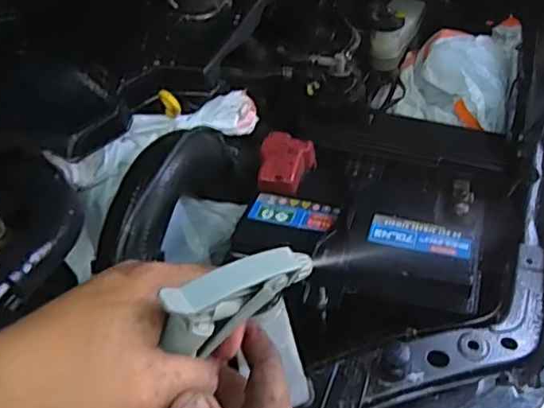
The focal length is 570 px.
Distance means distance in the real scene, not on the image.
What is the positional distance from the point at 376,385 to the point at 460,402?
69 millimetres

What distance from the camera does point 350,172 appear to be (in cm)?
68.1

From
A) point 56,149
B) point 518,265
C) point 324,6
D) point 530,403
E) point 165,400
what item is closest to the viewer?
point 165,400

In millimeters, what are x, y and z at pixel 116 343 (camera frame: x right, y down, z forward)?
(-62, 58, 267)

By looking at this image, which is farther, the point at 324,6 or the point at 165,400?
the point at 324,6

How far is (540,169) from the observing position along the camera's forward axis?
0.62m

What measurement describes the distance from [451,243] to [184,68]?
0.40 metres

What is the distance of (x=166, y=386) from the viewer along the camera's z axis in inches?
10.66

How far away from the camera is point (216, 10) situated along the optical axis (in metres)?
0.82

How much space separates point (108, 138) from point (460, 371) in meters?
0.47

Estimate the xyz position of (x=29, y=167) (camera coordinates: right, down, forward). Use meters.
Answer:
(-0.265, -0.046, 0.717)

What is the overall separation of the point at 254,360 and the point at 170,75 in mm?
479

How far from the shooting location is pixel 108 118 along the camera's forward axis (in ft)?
2.32

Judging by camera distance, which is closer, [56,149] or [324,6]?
[56,149]

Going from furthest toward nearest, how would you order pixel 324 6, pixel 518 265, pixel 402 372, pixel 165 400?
pixel 324 6
pixel 518 265
pixel 402 372
pixel 165 400

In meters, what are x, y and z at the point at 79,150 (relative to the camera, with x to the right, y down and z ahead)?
(-0.206, -0.064, 0.694)

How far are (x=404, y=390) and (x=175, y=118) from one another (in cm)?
45.8

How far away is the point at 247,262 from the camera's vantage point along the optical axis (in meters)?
0.30

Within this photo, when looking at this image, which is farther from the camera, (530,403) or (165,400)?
(530,403)

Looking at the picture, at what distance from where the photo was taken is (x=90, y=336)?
0.27 m

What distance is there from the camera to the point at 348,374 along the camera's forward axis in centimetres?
46.3

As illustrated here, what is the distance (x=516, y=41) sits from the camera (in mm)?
915

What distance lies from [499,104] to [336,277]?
1.342ft
